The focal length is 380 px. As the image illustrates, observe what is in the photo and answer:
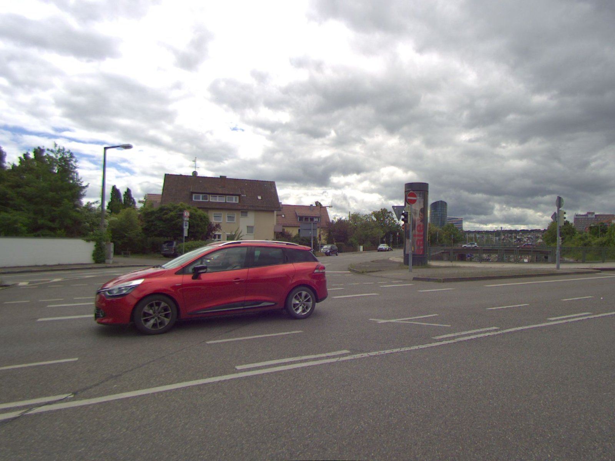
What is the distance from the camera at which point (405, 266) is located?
68.2 feet

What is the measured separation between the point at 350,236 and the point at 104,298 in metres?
69.1

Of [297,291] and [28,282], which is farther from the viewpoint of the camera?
[28,282]

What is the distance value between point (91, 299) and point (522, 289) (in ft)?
39.6

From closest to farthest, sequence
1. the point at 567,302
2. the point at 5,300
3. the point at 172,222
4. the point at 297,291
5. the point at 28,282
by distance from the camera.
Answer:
the point at 297,291 < the point at 567,302 < the point at 5,300 < the point at 28,282 < the point at 172,222

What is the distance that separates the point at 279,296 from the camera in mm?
7078

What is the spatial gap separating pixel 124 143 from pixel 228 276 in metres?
22.7

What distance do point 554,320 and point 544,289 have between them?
561 centimetres

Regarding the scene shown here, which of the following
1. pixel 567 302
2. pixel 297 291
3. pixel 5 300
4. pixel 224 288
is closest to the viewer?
pixel 224 288

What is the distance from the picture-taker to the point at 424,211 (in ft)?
73.7

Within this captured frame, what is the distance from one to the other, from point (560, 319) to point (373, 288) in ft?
18.6

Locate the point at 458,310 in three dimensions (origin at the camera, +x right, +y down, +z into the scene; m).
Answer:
(3.20, 1.62, 7.81)

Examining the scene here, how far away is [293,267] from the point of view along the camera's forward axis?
24.0 feet

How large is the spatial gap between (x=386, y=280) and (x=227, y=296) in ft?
29.5

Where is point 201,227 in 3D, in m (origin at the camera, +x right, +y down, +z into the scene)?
(-10.27, -0.31, 37.66)

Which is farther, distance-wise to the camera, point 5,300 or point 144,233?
point 144,233

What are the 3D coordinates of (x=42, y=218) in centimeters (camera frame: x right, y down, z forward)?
(-1637, -69, 2441)

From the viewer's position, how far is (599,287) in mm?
11859

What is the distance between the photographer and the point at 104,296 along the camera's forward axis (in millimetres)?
10121

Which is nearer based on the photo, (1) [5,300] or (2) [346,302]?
(2) [346,302]

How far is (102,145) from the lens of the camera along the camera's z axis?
2606 centimetres

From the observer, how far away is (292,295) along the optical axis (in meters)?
7.21

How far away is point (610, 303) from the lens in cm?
854
